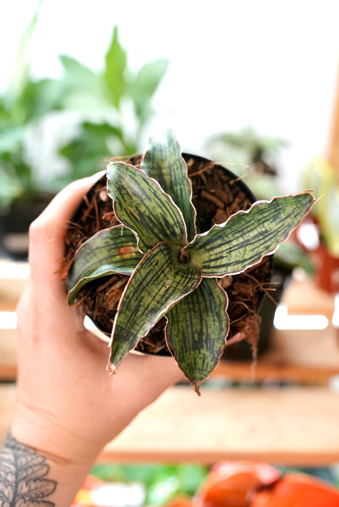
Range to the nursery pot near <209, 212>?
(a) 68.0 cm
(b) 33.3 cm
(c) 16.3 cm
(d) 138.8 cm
(b)
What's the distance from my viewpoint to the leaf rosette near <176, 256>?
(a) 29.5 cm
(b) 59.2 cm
(a)
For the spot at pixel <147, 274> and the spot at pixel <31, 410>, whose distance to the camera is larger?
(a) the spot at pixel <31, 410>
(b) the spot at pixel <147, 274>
(a)
